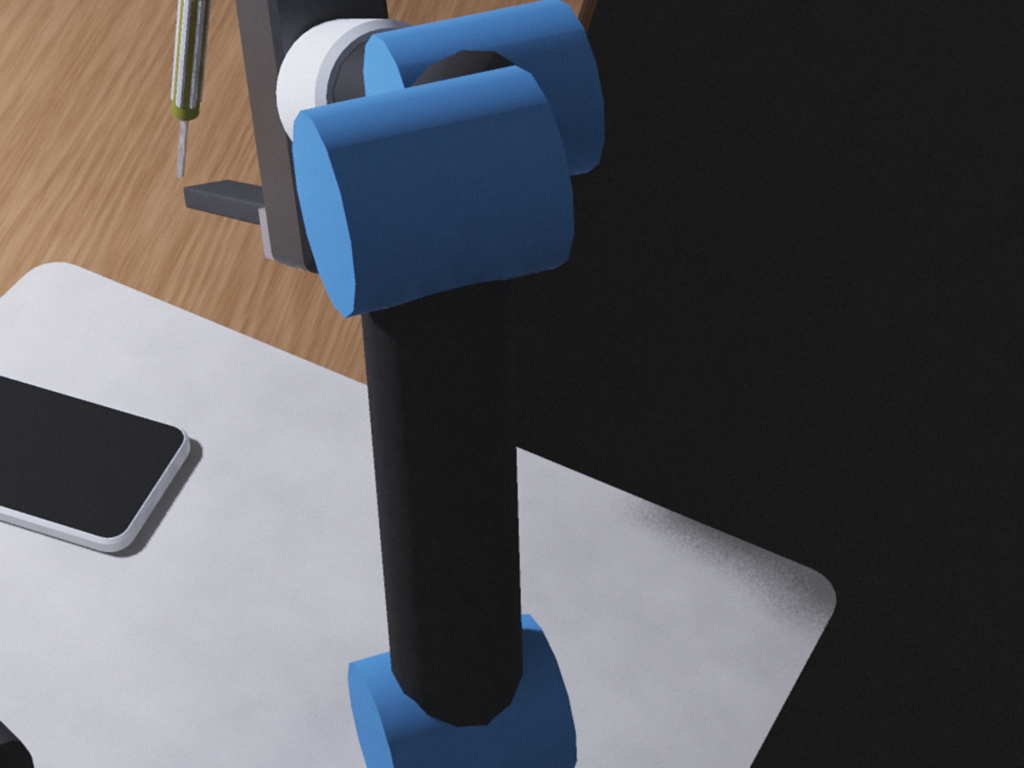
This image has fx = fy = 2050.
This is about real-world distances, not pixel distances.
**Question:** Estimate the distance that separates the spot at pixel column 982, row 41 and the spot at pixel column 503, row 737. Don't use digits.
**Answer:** One hundred seventy-four centimetres

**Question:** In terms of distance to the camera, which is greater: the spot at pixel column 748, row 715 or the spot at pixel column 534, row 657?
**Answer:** The spot at pixel column 748, row 715

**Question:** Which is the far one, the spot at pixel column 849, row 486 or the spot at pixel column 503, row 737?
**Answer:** The spot at pixel column 849, row 486

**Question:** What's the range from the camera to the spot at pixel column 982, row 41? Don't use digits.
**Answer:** Two hundred twenty-three centimetres

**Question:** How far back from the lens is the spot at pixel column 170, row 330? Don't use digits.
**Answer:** Ninety-four centimetres

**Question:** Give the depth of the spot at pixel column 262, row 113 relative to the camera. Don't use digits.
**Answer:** Seventy-four centimetres

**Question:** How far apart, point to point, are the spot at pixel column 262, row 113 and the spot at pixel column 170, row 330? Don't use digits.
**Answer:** Twenty-two centimetres

